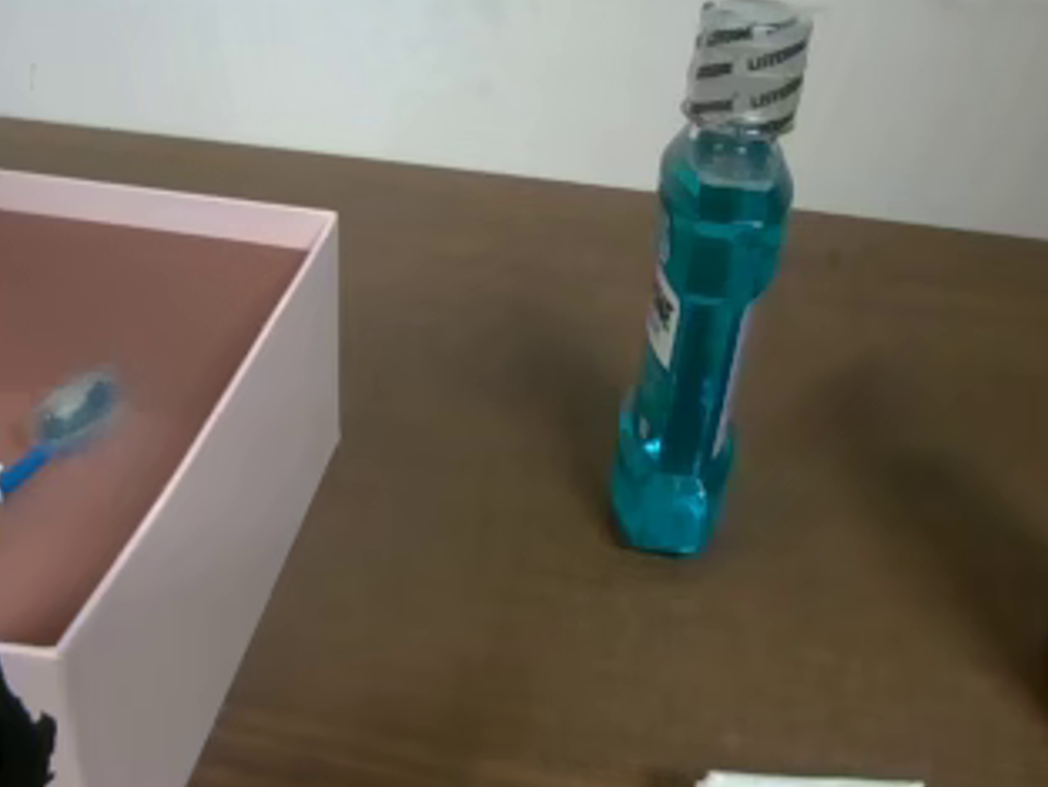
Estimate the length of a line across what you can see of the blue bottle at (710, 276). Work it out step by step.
Physical size ≈ 3.2 cm
Edge pixels: (658, 268), (767, 285)
Size in pixels = √((767 − 658)² + (285 − 268)²) = 110 px
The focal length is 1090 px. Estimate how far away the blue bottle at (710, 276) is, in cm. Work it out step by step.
Depth = focal length × physical size / size in pixels = 1090 × 3.2 / 110 = 31.7 cm
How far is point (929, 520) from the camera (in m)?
0.390
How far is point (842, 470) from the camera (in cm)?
41.1
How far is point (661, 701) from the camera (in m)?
0.308
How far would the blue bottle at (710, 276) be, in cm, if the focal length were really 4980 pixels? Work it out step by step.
Depth = focal length × physical size / size in pixels = 4980 × 3.2 / 110 = 144.9 cm
